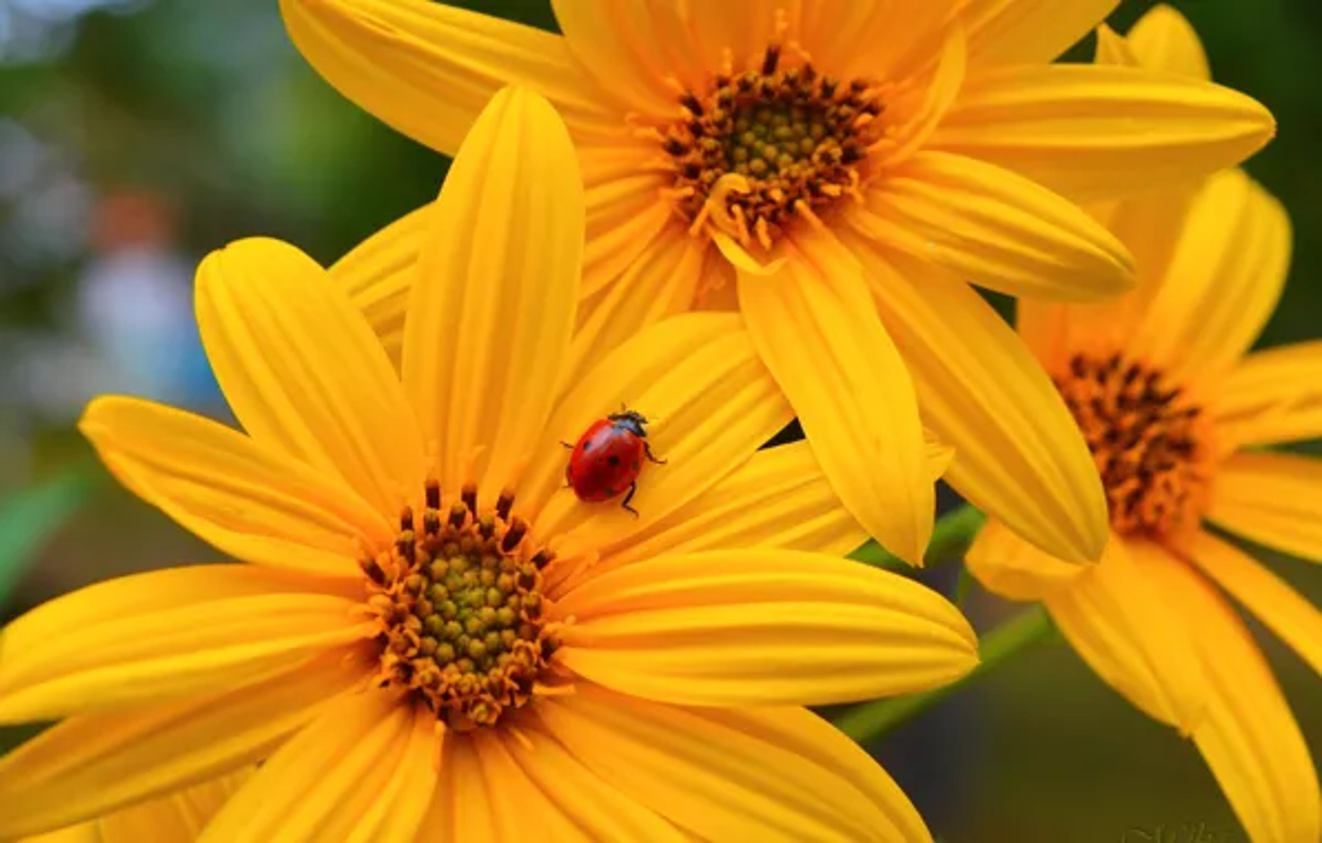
the yellow petal near (759, 628) z distance from camera (mm)	172
the flower disc floret near (462, 608) depth value (mm)	185
the red ladybug shell near (608, 458) z distance from camera (mm)	175
direct distance the yellow petal near (759, 628)–the red ladybug shell near (608, 458) (mm)	16
